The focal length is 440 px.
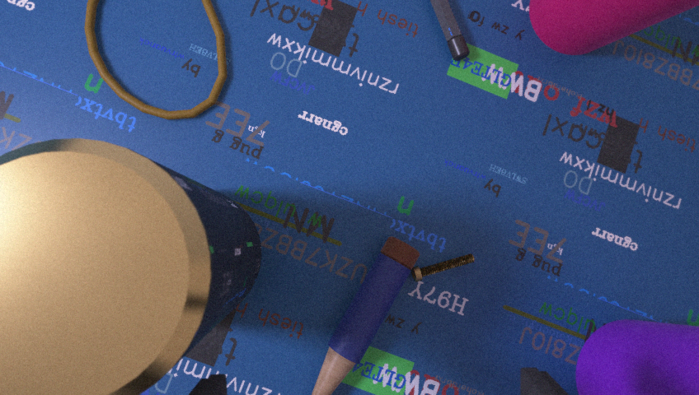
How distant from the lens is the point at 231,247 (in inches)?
5.38

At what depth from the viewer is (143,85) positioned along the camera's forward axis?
22.6cm

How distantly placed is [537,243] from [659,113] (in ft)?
0.346

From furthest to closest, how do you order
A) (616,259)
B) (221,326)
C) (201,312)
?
(616,259), (221,326), (201,312)

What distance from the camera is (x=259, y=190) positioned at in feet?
0.743

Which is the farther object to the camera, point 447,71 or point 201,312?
point 447,71

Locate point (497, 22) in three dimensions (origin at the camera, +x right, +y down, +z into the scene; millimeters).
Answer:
(83, -99, 247)

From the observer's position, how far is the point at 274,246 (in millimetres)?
225

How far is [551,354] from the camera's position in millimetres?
233

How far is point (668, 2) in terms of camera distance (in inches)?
6.91

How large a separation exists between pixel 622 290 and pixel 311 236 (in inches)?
6.79

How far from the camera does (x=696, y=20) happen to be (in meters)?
0.258

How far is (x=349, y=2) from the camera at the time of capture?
0.787ft

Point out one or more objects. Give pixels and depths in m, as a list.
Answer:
- can (110, 267): 0.101 m
- bolt (440, 267): 0.225 m
- marker (366, 313): 0.208 m

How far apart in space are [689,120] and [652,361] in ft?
0.489

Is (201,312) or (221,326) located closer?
(201,312)

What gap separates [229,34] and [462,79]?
0.128 metres

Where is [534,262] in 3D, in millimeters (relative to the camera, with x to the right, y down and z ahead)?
(100, 35, 236)
